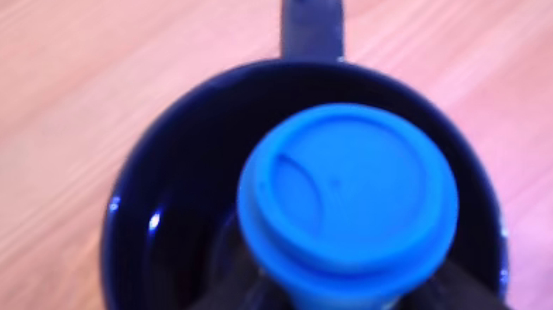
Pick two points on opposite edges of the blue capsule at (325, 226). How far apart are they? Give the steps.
True span ≈ 3.4 cm
Opposite edges: (272, 276), (424, 134)
Span in pixels = √((424 - 272)² + (276 - 134)²) = 208 px
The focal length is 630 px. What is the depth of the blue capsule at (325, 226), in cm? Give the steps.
Depth = focal length · true span / span in pixels = 630 · 3.4 / 208 = 10.3 cm
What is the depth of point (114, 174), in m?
0.226
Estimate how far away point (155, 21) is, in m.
0.245
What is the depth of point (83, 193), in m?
0.224
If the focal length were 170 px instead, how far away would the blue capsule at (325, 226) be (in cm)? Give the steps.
Depth = focal length · true span / span in pixels = 170 · 3.4 / 208 = 2.8 cm
